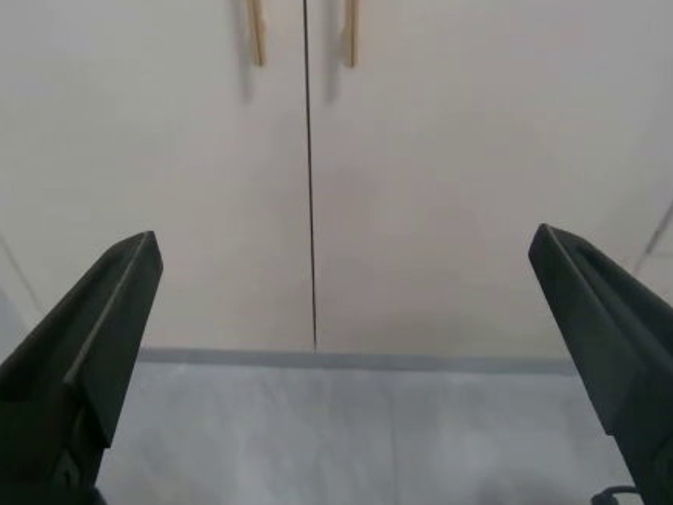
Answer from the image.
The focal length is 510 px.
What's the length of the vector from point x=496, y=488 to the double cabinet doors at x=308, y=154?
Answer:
about 0.550 meters
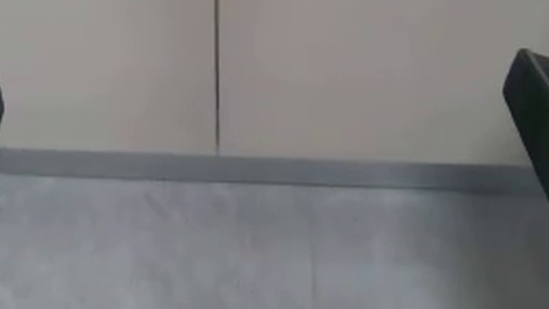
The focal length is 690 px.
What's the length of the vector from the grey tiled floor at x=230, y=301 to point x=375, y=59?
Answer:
about 0.336 meters
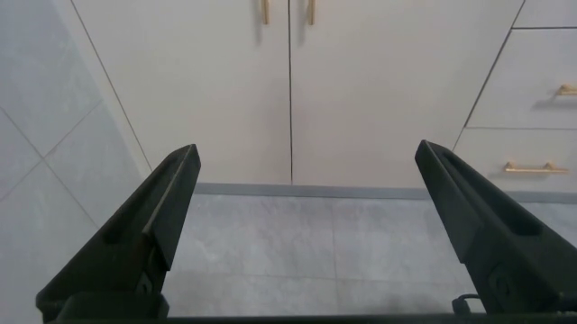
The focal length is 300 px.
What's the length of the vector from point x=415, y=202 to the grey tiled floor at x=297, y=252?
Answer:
about 0.407 meters
